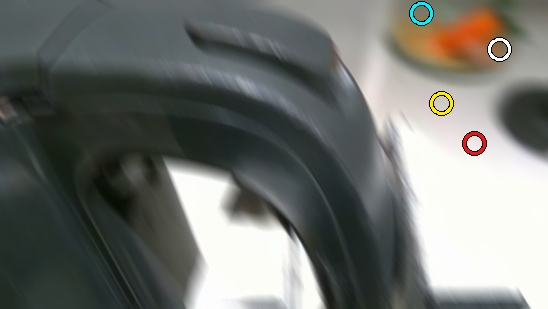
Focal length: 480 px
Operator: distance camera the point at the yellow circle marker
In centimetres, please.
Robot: 65.1 centimeters, roughly.
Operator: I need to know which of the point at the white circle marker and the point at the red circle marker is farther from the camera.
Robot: The point at the white circle marker is more distant.
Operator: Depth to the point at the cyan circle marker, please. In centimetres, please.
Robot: About 78.3 centimeters.
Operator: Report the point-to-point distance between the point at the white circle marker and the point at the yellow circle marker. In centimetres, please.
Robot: I'd say 15.0 centimeters.
